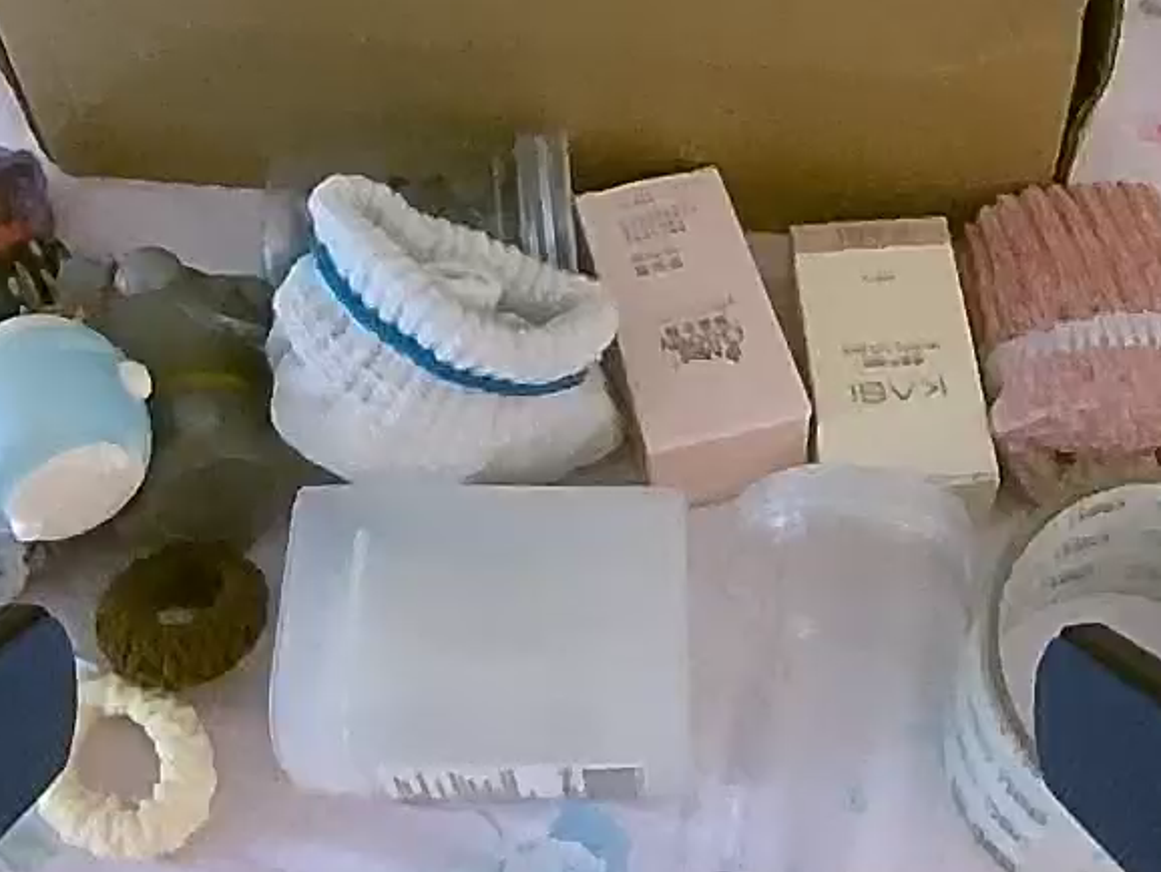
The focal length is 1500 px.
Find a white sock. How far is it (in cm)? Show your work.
Pixel: (442, 352)
Edges: (270, 325), (616, 334)
Size in the image = sqrt((616 - 270)^2 + (334 - 325)^2) = 346 px
True size: about 7.5 cm
Distance from the camera = focal length * true size / size in the image = 1500 * 7.5 / 346 = 32.5 cm
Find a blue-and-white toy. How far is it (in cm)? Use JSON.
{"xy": [51, 422], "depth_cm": 30.7}
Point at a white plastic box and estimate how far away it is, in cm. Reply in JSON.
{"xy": [483, 643], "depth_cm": 29.9}
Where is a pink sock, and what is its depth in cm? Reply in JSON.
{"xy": [1115, 342], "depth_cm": 33.7}
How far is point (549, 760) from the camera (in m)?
0.292
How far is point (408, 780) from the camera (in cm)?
30.0
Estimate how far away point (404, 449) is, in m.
0.321
